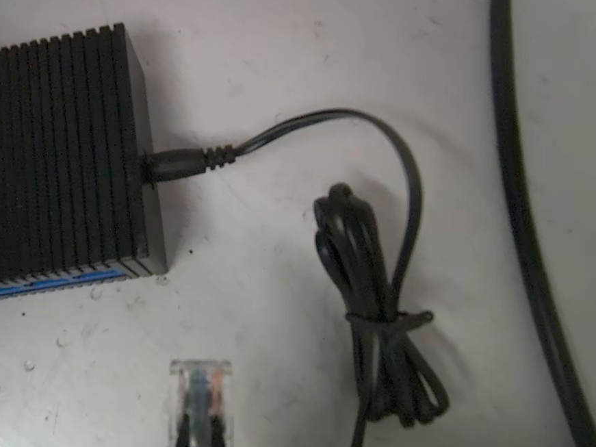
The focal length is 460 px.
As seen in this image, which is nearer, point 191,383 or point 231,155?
point 191,383

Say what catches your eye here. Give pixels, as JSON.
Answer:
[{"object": "clear plug", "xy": [199, 402]}, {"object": "black cable", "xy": [516, 199]}]

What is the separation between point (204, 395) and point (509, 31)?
0.489ft

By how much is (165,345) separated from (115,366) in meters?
0.017

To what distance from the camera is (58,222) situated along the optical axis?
11.5cm

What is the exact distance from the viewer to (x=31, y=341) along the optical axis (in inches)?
5.12

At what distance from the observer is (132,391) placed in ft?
0.432

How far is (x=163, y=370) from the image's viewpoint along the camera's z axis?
134 mm

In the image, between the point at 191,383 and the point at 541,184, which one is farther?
the point at 541,184

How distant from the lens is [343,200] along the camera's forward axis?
134 mm

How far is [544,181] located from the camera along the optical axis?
0.164 metres

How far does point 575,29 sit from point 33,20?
18.5 cm

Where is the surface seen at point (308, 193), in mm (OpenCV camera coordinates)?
(2, -9, 153)

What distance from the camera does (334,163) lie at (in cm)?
15.6

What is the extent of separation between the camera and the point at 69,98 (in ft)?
0.402

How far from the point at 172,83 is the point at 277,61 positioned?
3.7cm

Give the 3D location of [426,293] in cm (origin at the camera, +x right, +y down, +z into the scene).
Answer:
(3.7, 2.0, 15.1)

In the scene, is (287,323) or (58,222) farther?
(287,323)
